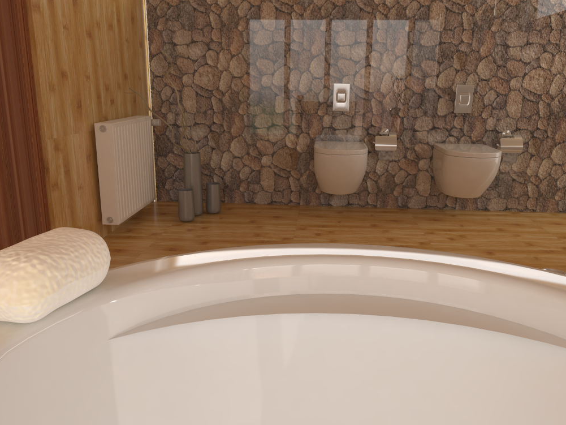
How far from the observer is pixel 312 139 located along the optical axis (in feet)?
12.4

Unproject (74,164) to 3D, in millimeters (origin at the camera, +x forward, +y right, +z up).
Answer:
(2692, -1121, 258)

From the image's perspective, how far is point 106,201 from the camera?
2.97 meters

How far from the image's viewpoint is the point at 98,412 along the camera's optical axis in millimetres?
600

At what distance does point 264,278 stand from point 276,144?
316 cm

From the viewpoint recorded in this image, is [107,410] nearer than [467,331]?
Yes

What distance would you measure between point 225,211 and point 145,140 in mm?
779

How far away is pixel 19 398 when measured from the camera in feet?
1.64

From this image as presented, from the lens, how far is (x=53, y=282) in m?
0.51

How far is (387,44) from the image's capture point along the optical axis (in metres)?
3.58

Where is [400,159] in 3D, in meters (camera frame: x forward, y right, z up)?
(3.78, 0.89, 0.40)

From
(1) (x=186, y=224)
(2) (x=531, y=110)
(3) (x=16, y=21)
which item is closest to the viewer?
(3) (x=16, y=21)

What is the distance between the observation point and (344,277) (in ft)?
2.41

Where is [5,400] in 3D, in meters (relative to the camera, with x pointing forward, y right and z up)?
(0.48, -0.27, -0.18)

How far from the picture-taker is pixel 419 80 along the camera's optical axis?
3625 millimetres

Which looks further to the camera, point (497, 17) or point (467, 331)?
point (497, 17)

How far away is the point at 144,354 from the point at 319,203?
130 inches

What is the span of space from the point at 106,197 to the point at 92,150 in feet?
0.93

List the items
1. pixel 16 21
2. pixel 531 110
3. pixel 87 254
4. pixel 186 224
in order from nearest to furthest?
pixel 87 254 → pixel 16 21 → pixel 186 224 → pixel 531 110

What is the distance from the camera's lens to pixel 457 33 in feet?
11.6

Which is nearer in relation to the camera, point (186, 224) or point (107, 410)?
point (107, 410)

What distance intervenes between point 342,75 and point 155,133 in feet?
4.86

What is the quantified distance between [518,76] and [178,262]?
3542mm
